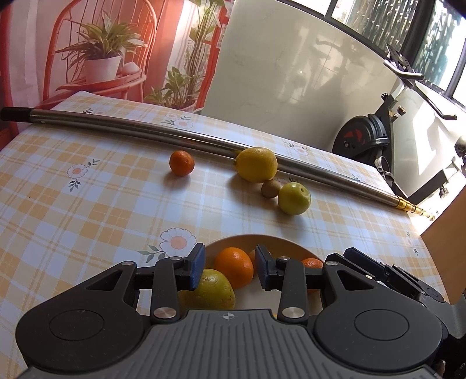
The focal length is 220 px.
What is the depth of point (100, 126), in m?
0.313
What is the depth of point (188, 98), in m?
1.032
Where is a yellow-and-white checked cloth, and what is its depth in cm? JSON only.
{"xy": [88, 201], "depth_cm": 22.2}
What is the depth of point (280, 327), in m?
0.054
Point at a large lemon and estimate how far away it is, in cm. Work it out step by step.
Position in the image: (256, 165)
Endpoints: (234, 165), (277, 165)
Span in the image = 277 - 234 = 43 px
True span ≈ 6.2 cm
Depth = focal length × true span / span in the image = 220 × 6.2 / 43 = 31.7 cm
